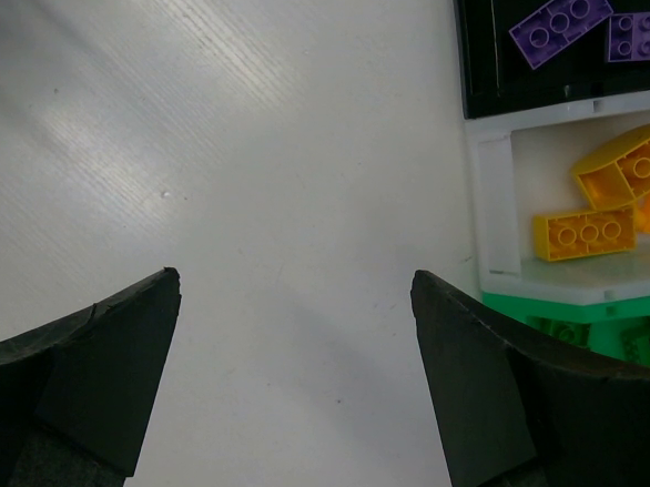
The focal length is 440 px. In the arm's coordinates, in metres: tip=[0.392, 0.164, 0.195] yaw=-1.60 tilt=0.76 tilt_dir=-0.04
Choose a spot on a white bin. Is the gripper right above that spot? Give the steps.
White bin: pixel (496, 217)
Going straight down, the gripper lands at: (303, 222)
Gap right in the image ≈ 0.130 m
Gap up in the image ≈ 0.008 m
Image right, in the arm's axes = (cos(yaw), sin(yaw)) = (cos(-1.60), sin(-1.60)) = (-0.029, -1.000)
Image up, in the arm's axes = (-sin(yaw), cos(yaw)) = (1.000, -0.029)
Move = gap right · image right + gap up · image up = 0.130 · (-0.029, -1.000) + 0.008 · (1.000, -0.029) = (0.004, -0.130) m
New position = tip + move = (0.392, 0.164) + (0.004, -0.130) = (0.396, 0.034) m
Distance to move = √(0.004² + (-0.130)²) = 0.130 m
Lined up (within 0.02 m)? 0.130 ≥ 0.02, so no
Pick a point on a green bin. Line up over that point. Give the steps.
Green bin: pixel (522, 307)
Going straight down, the gripper lands at: (303, 222)
Gap right in the image ≈ 0.146 m
Gap up in the image ≈ -0.052 m
Image right, in the arm's axes = (cos(yaw), sin(yaw)) = (cos(-1.60), sin(-1.60)) = (-0.029, -1.000)
Image up, in the arm's axes = (-sin(yaw), cos(yaw)) = (1.000, -0.029)
Move = gap right · image right + gap up · image up = 0.146 · (-0.029, -1.000) + (-0.052) · (1.000, -0.029) = (-0.056, -0.144) m
New position = tip + move = (0.392, 0.164) + (-0.056, -0.144) = (0.336, 0.020) m
Distance to move = √((-0.056)² + (-0.144)²) = 0.155 m
Lined up before the move (within 0.02 m)? 0.155 ≥ 0.02, so no
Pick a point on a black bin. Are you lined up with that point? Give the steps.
Black bin: pixel (479, 39)
Going straight down, the gripper lands at: (303, 222)
Gap right in the image ≈ 0.112 m
Gap up in the image ≈ 0.122 m
Image right, in the arm's axes = (cos(yaw), sin(yaw)) = (cos(-1.60), sin(-1.60)) = (-0.029, -1.000)
Image up, in the arm's axes = (-sin(yaw), cos(yaw)) = (1.000, -0.029)
Move = gap right · image right + gap up · image up = 0.112 · (-0.029, -1.000) + 0.122 · (1.000, -0.029) = (0.119, -0.116) m
New position = tip + move = (0.392, 0.164) + (0.119, -0.116) = (0.511, 0.048) m
Distance to move = √(0.119² + (-0.116)²) = 0.166 m
Lined up (within 0.02 m)? 0.166 ≥ 0.02, so no
